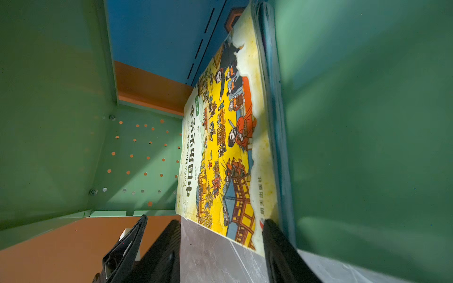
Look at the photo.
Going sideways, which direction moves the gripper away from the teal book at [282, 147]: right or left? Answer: left
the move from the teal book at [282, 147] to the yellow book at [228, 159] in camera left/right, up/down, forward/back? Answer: 3.4 cm to the left, 1.4 cm down and 4.5 cm forward
